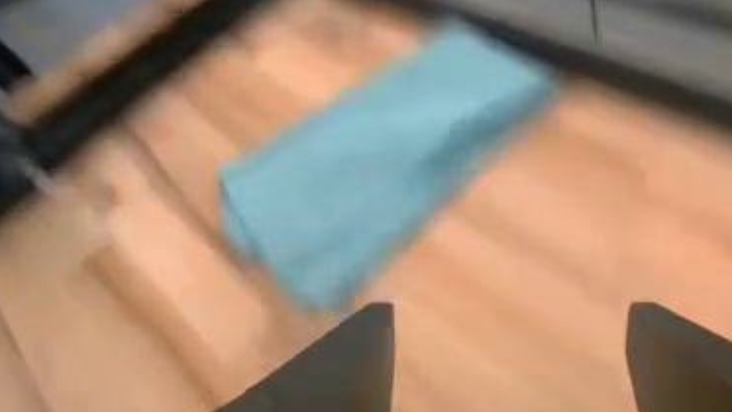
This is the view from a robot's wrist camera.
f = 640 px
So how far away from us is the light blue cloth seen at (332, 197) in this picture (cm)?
42.6 cm
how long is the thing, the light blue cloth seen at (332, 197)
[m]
0.230 m
